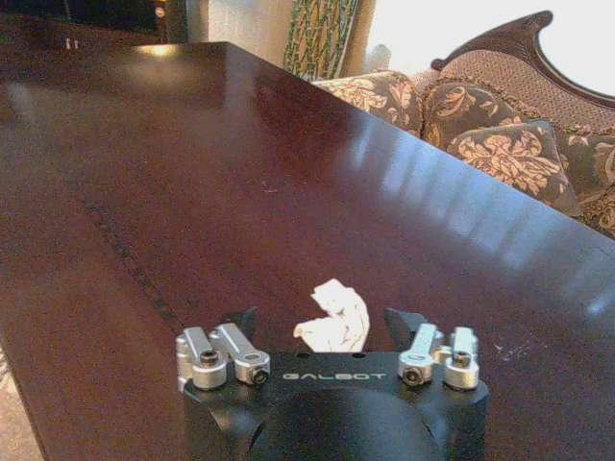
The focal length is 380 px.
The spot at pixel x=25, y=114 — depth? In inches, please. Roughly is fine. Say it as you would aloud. Fifteen inches.
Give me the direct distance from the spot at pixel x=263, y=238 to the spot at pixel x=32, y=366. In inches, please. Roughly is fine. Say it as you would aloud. Six inches.
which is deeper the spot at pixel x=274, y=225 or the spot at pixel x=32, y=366 The spot at pixel x=274, y=225.
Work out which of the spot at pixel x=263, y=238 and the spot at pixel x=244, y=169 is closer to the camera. The spot at pixel x=263, y=238.
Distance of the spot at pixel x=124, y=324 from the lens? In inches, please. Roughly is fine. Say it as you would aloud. Eight inches.
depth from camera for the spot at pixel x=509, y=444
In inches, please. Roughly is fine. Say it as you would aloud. Eight inches.
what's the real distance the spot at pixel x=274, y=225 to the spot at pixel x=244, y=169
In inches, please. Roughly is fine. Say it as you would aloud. Three inches.
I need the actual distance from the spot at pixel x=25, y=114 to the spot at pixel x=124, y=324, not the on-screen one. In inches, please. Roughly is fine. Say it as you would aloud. Twelve inches.
